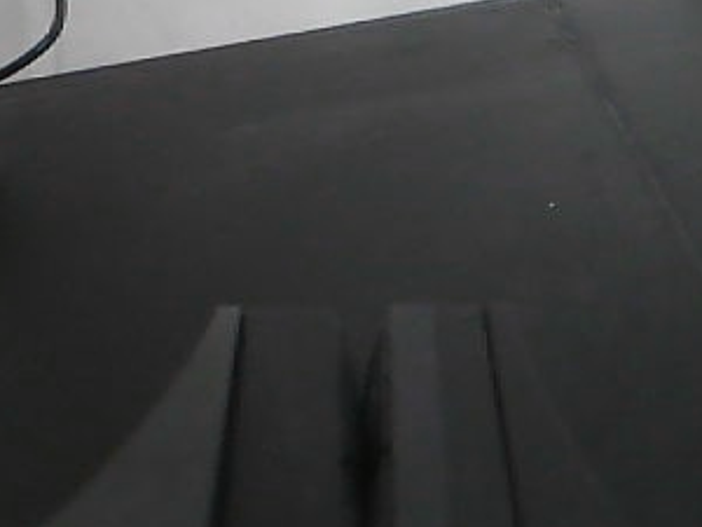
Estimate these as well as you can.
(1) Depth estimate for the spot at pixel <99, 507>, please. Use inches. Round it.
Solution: 3 in
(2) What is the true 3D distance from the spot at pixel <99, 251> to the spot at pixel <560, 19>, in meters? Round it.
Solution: 0.36 m
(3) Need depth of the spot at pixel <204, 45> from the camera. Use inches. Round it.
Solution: 34 in
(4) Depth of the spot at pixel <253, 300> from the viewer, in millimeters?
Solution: 514 mm
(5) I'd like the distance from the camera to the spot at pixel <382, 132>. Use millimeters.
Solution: 654 mm
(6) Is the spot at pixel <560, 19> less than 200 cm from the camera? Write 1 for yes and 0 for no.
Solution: 1
